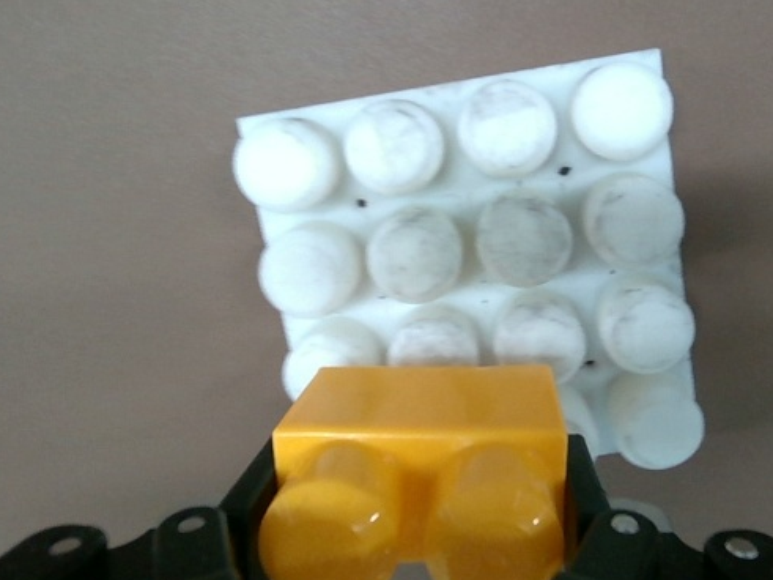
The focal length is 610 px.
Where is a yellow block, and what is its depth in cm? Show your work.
Position in the image: (427, 464)
Endpoints: (279, 483), (562, 483)
Span in pixels = 562 - 279 = 283 px
True span: about 5.7 cm
Distance from the camera = focal length * true span / span in pixels = 610 * 5.7 / 283 = 12.3 cm
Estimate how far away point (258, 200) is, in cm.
17.4
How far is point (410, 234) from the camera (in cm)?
17.5
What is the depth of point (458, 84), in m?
0.184
